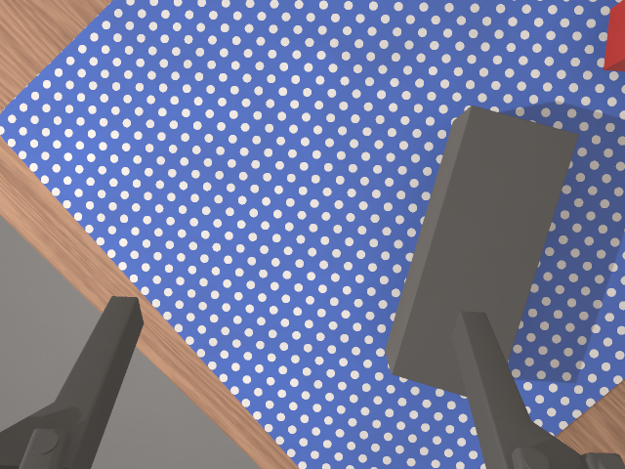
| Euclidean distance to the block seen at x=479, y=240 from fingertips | 159 mm. |
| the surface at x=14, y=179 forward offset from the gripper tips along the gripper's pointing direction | 187 mm. |
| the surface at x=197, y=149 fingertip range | 211 mm. |
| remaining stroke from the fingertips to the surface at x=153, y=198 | 174 mm. |
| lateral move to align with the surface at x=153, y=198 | Left by 100 mm. |
